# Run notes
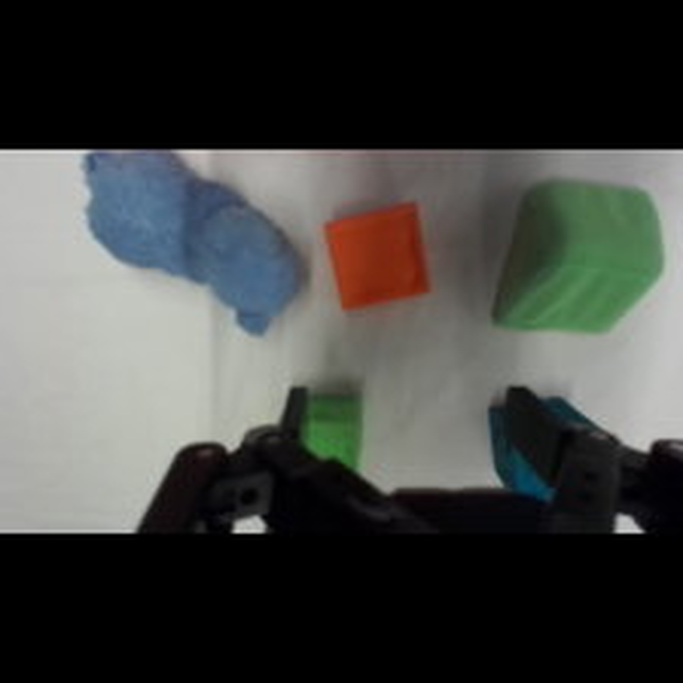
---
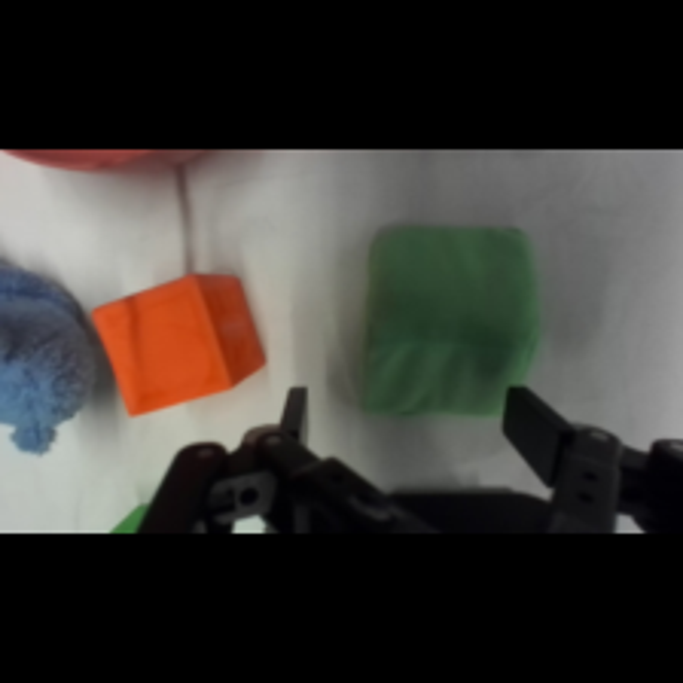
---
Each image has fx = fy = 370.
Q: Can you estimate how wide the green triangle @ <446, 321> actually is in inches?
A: The physical width of the green triangle @ <446, 321> comes out to 2.8 inches.
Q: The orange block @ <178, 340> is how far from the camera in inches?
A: From where the picture was taken, the orange block @ <178, 340> is about 6.7 inches away.
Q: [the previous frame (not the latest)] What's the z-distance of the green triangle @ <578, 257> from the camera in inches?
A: The green triangle @ <578, 257> has a depth from the camera of 8.5 inches.
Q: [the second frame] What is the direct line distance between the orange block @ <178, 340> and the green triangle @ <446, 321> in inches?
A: The direct distance between the orange block @ <178, 340> and the green triangle @ <446, 321> works out to 4.8 inches.
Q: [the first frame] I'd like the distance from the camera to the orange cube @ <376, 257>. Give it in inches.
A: The orange cube @ <376, 257> has a depth from the camera of 8.9 inches.
